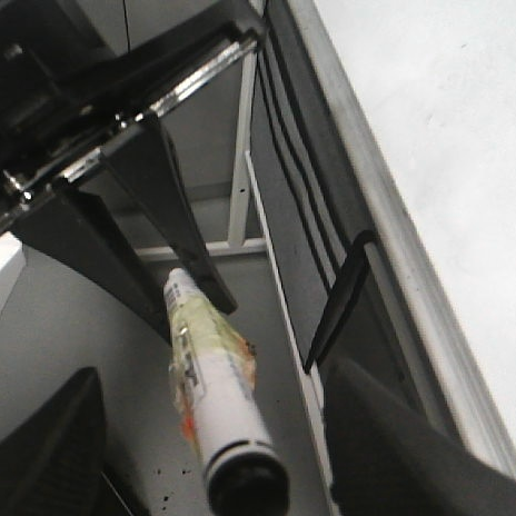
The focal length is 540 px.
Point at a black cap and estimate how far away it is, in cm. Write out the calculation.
Position in the image: (246, 489)
Opposite edges: (208, 493), (288, 493)
Size in the image = 288 - 208 = 80 px
True size: about 1.2 cm
Depth = focal length * true size / size in the image = 540 * 1.2 / 80 = 8.1 cm
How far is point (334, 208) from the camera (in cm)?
49.8
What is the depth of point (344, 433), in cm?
10.2
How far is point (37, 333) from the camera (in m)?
1.307
